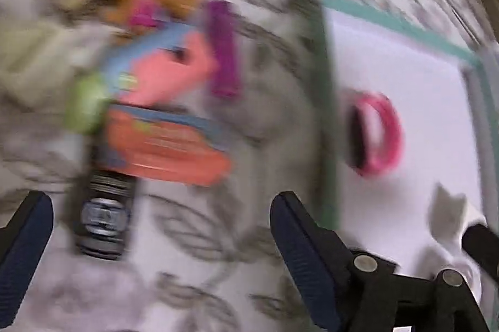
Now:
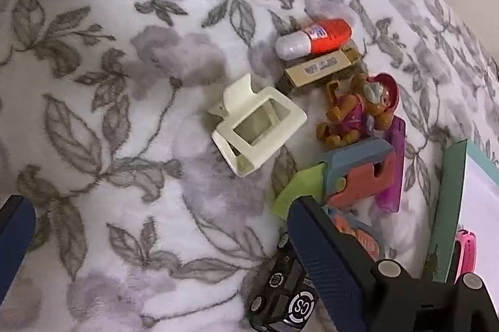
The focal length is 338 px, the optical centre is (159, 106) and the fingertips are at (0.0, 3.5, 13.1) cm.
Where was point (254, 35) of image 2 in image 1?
out of view
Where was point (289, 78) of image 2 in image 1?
[60, 5]
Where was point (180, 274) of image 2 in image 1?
out of view
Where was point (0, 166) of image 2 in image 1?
out of view
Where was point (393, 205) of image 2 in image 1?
[232, 89]
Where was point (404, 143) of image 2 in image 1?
[237, 23]
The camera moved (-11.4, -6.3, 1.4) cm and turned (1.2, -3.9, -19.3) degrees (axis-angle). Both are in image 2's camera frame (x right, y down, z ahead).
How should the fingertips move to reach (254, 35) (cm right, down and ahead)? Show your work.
Same point in image 1: out of view, so can't triangulate
Depth ≈ 24.5 cm
Right of the camera ≈ 7.2 cm
Down from the camera ≈ -5.4 cm
From the fingertips = (right, down, depth) - fingertips = (7.2, -5.4, 24.5) - (0.0, 3.5, 13.1) = (7.2, -8.9, 11.4) cm
Between the fingers? no
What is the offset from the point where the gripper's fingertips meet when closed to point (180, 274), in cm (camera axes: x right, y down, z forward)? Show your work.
Same point in image 1: out of view, so can't triangulate
Depth ≈ 17.6 cm
Right of the camera ≈ 1.2 cm
Down from the camera ≈ 9.6 cm
From the fingertips = (right, down, depth) - fingertips = (1.2, 9.6, 17.6) - (0.0, 3.5, 13.1) = (1.2, 6.1, 4.5) cm
Between the fingers? no
